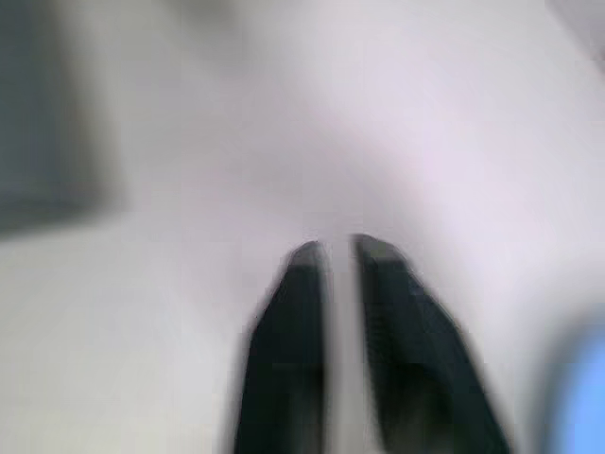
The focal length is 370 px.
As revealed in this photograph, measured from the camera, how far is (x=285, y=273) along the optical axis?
7.5 cm

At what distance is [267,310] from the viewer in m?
0.07

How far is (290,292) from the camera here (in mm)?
70

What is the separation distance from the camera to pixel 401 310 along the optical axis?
6.6 centimetres

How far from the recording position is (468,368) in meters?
0.06

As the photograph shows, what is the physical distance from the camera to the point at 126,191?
163 millimetres

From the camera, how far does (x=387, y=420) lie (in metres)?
0.07
